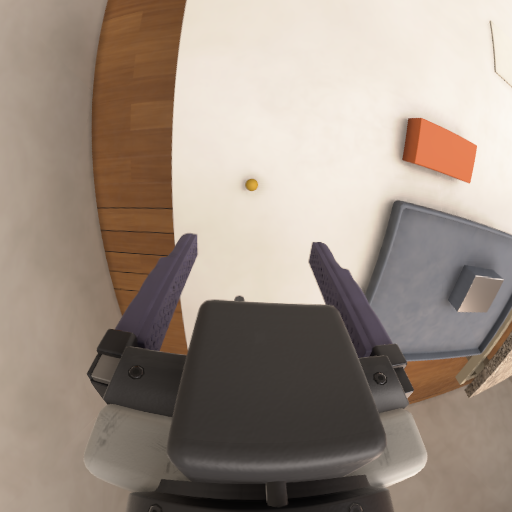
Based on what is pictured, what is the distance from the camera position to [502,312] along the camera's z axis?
439 mm

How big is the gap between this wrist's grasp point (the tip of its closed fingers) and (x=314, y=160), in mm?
251

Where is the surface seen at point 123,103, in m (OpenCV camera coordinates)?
(-0.666, -0.767, 0.897)

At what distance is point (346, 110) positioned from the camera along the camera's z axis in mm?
309

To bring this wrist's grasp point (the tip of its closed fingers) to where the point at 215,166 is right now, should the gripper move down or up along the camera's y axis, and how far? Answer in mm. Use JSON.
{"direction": "up", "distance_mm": 135}

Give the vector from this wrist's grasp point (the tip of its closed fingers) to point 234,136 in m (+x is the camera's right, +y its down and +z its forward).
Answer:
(-0.032, -0.177, 0.163)

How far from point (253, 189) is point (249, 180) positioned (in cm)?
1.5

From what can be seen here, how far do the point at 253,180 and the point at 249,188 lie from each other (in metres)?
0.014

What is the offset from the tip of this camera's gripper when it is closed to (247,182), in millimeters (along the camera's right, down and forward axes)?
(-12, -106, 182)

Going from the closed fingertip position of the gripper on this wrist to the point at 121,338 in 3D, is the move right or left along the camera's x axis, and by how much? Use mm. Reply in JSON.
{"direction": "left", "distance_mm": 45}

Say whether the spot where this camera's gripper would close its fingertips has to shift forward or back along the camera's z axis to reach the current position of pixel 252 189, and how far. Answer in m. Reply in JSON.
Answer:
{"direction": "forward", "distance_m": 0.185}

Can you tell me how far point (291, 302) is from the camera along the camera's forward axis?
0.478m

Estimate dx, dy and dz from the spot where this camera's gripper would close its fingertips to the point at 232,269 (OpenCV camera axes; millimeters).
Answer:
(-42, 31, 271)

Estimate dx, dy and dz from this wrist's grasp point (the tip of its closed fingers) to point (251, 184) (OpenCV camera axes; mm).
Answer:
(-6, -102, 180)

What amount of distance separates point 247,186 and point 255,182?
14 millimetres

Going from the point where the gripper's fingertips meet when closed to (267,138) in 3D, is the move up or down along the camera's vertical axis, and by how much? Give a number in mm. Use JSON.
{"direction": "up", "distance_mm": 174}

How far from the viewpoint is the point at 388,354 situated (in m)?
0.074

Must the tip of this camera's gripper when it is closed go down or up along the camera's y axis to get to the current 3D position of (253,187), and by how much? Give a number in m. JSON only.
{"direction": "up", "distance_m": 0.098}

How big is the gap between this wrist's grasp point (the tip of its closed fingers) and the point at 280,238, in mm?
249

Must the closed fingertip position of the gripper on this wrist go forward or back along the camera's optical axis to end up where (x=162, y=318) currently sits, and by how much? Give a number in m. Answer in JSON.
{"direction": "back", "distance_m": 0.074}
